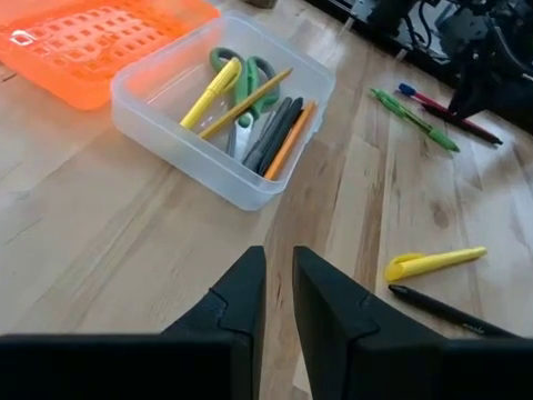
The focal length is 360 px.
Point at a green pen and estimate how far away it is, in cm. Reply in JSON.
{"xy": [389, 101], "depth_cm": 47.9}
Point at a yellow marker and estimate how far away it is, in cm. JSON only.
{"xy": [411, 265], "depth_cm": 27.5}
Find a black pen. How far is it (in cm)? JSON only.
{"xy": [411, 296], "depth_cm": 25.9}
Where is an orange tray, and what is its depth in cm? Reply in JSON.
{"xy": [66, 42], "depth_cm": 29.0}
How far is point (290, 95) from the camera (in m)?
0.378
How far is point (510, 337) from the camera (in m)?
0.274
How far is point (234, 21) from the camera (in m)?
0.369
